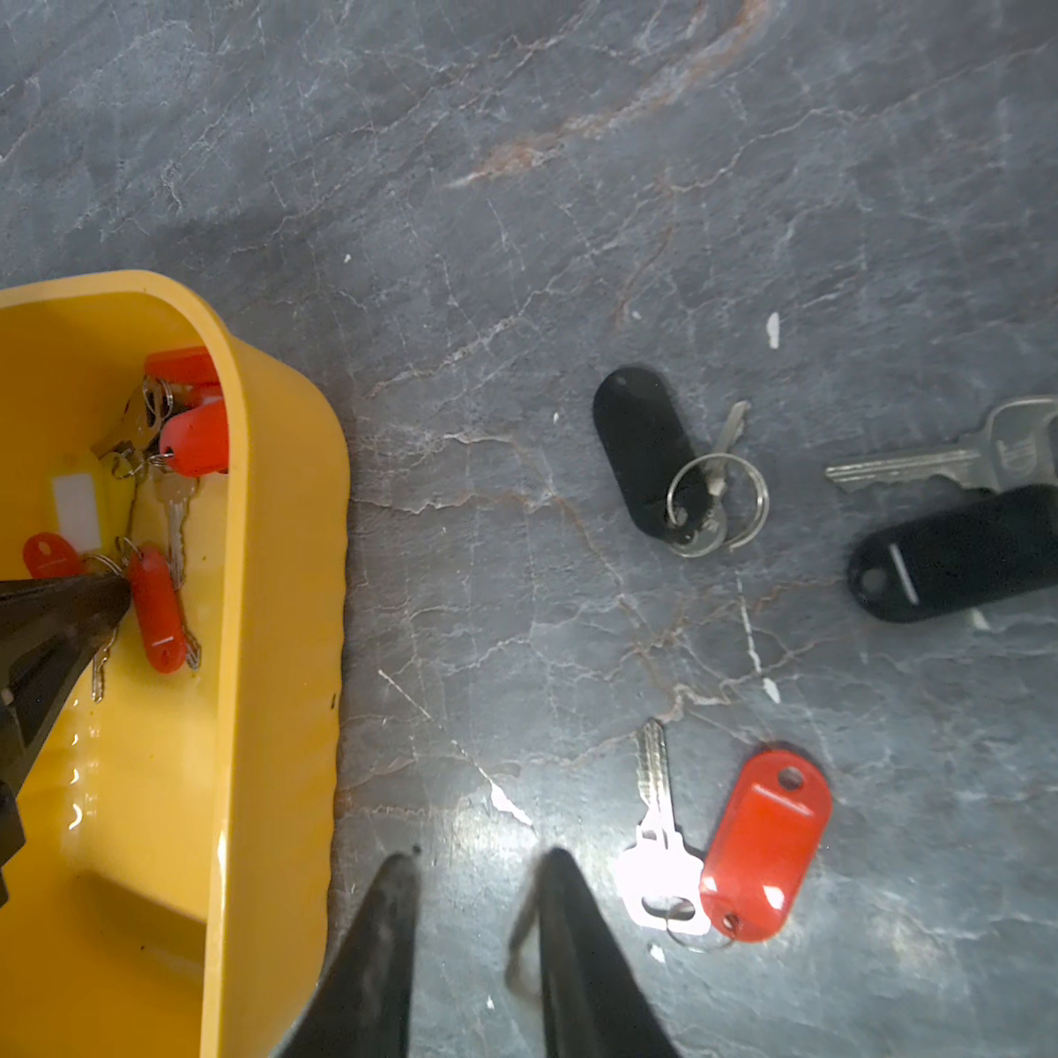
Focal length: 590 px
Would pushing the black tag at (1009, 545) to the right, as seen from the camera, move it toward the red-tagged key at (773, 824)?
no
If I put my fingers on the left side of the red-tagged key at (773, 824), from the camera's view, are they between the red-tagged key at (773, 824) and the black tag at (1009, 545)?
no
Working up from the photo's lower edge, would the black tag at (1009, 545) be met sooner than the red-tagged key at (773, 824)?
no
